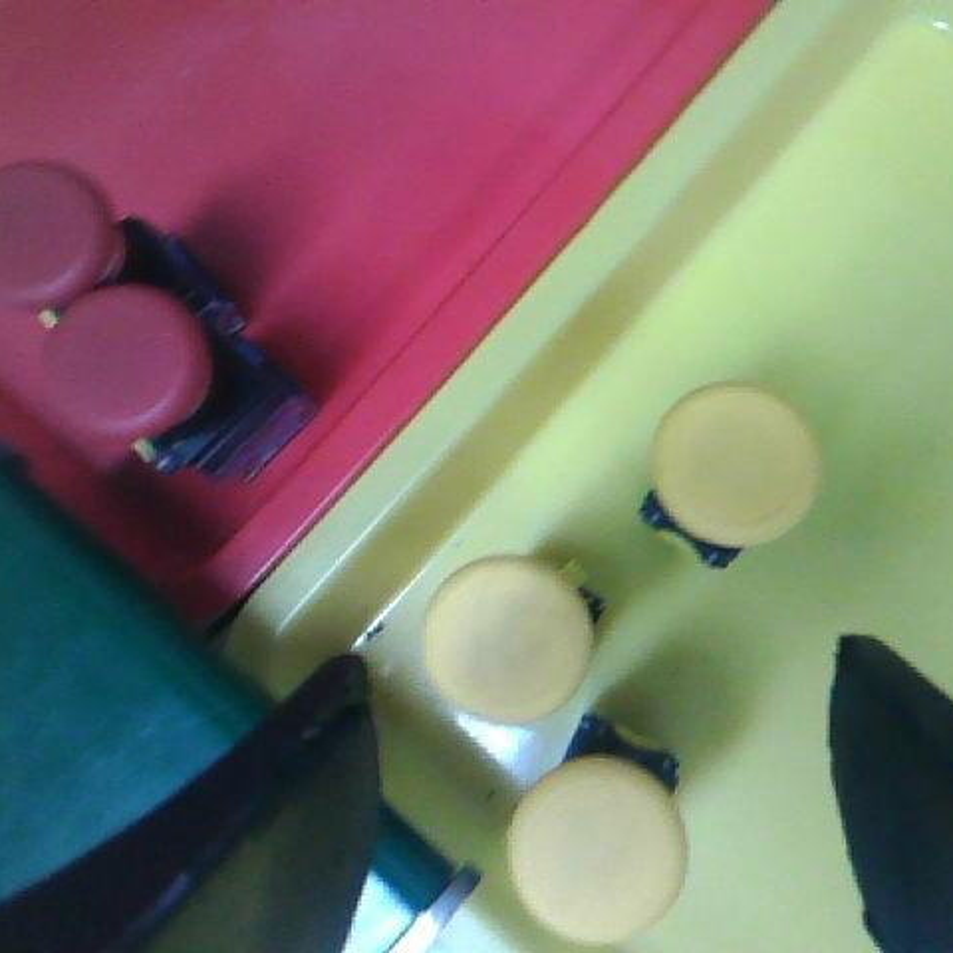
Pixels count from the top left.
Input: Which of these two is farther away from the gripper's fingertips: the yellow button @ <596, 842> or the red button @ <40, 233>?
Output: red button
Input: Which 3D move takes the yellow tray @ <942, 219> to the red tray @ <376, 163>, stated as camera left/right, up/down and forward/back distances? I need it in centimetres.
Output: left 17.7, then up 2.0, then forward 0.9
